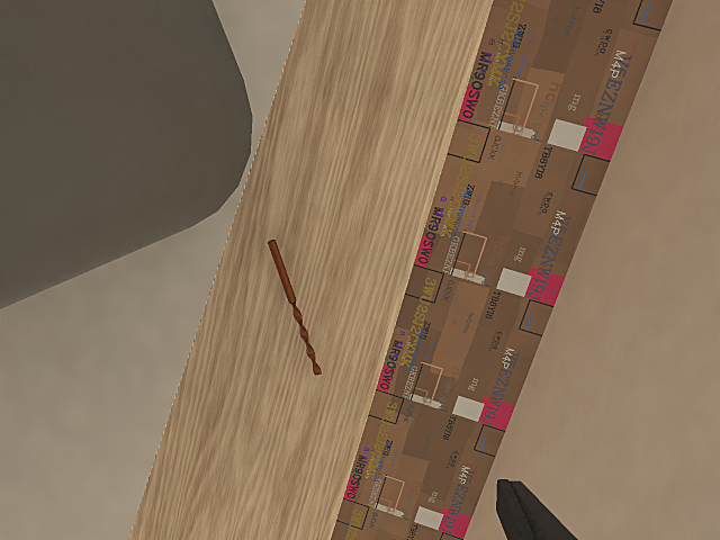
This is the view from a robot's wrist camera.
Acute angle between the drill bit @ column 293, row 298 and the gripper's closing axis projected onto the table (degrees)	74
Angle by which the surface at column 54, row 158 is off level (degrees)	90
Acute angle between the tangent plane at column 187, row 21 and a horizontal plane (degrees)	90
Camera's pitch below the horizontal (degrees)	72
